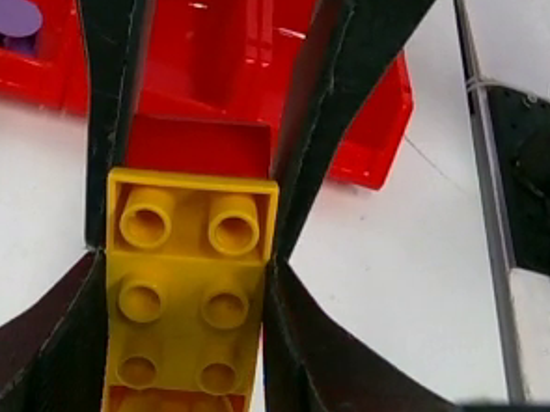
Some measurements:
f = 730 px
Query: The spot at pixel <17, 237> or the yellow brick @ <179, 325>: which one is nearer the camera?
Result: yellow brick @ <179, 325>
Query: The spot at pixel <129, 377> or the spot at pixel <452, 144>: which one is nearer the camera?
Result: spot at pixel <129, 377>
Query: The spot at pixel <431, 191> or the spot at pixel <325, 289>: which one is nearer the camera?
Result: spot at pixel <325, 289>
